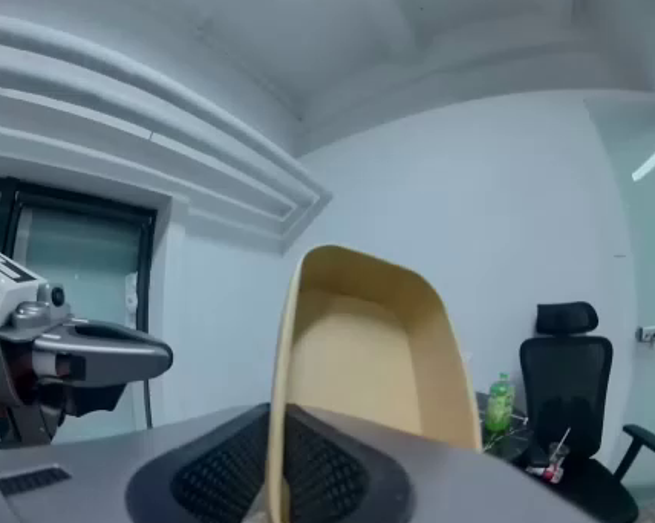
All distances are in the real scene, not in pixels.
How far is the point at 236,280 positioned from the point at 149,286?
60.0 cm

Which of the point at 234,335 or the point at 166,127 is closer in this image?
the point at 166,127

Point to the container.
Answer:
(377, 358)

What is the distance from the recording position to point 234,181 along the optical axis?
1477mm

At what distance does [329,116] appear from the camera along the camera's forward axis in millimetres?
2121

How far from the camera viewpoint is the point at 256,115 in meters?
1.821

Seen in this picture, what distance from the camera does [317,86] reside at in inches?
83.43

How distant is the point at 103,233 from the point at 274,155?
1169mm

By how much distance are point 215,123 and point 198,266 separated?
2.772ft

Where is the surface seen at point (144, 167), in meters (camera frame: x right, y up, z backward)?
(-1.011, 0.578, -1.031)

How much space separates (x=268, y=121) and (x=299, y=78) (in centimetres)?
58.7

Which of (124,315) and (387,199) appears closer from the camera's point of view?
(124,315)

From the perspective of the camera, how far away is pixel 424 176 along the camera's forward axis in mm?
1519

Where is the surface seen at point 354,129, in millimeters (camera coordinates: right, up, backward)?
(256, 1122, -1887)

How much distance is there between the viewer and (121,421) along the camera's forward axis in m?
0.851

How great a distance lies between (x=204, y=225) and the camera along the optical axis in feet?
4.504

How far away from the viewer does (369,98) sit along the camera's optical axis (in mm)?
1934

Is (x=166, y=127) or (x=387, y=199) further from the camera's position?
(x=387, y=199)
